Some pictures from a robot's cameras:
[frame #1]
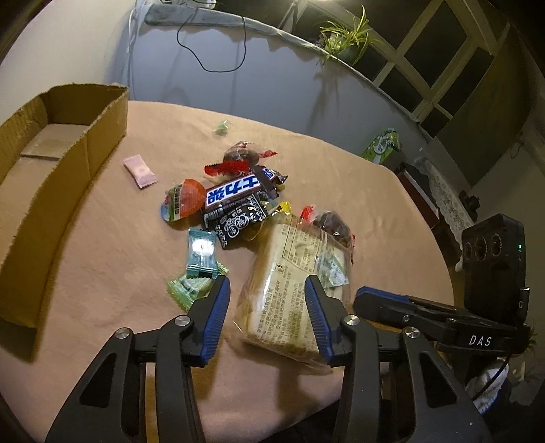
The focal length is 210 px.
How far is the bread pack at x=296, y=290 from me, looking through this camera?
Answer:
roughly 14.2 cm
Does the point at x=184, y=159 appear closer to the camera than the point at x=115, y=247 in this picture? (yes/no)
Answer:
no
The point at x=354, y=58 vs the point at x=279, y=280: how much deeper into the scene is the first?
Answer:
roughly 41.2 cm
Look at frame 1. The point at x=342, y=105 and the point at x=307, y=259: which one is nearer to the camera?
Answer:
the point at x=307, y=259
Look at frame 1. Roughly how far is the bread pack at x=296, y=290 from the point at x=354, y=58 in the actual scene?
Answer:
roughly 84.7 cm
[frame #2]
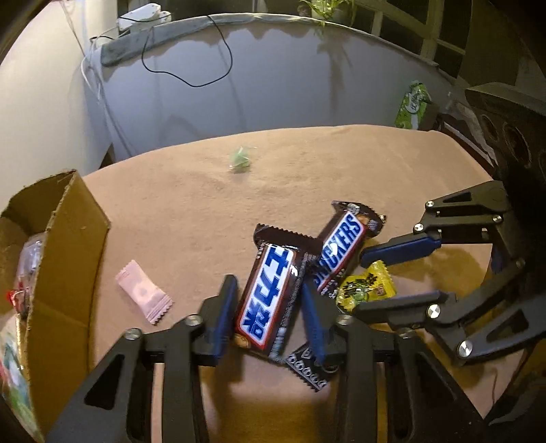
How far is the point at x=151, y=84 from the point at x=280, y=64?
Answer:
roughly 38.0 cm
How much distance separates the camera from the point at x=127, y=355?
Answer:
roughly 5.0 cm
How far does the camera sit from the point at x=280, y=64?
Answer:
roughly 49.1 cm
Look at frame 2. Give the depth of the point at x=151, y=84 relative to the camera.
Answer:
roughly 42.0 cm
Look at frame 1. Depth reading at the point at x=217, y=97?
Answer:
roughly 63.9 cm
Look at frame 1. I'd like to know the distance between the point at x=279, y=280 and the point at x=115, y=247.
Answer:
roughly 13.2 cm
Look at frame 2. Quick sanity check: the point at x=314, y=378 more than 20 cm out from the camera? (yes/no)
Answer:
no
